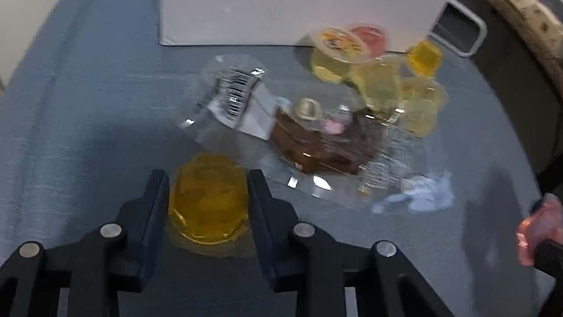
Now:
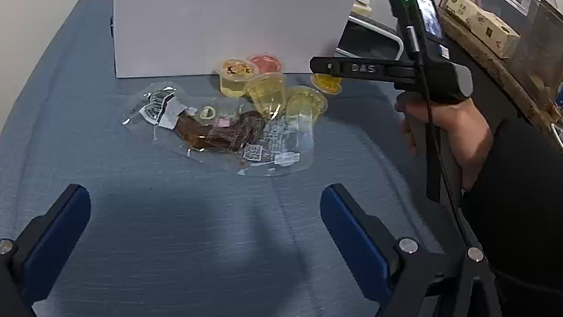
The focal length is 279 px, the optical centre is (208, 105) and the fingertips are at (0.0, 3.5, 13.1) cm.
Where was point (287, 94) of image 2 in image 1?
[403, 86]
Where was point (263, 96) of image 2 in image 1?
[373, 86]
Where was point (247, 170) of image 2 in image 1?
[383, 206]
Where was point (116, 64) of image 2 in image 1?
[162, 25]
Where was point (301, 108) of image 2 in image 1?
[424, 108]
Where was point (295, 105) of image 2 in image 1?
[416, 103]
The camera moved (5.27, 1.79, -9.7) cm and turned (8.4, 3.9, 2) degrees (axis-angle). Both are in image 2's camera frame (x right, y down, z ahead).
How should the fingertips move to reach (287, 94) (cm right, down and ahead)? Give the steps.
In image 1: (403, 86)
Lens distortion: too large to triangulate
Depth by eye: about 27.8 cm
Right of the camera: about 8.1 cm
Down from the camera: about -1.1 cm
From the fingertips = (right, down, depth) - fingertips = (8.1, -1.1, 27.8) - (0.0, 3.5, 13.1) = (8.1, -4.6, 14.7) cm
Would closing now pinch that exact spot? no
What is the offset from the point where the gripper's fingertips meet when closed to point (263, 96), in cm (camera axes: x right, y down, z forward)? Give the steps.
In image 1: (373, 86)
Lens distortion: too large to triangulate
Depth by eye: about 27.9 cm
Right of the camera = (x - centre x) * depth / focal length = (263 - 208) * 27.9 / 279 = 5.5 cm
Down from the camera = (y - centre y) * depth / focal length = (96 - 105) * 27.9 / 279 = -0.9 cm
From the fingertips = (right, down, depth) - fingertips = (5.5, -0.9, 27.9) - (0.0, 3.5, 13.1) = (5.5, -4.4, 14.8) cm
Would closing now pinch that exact spot? no
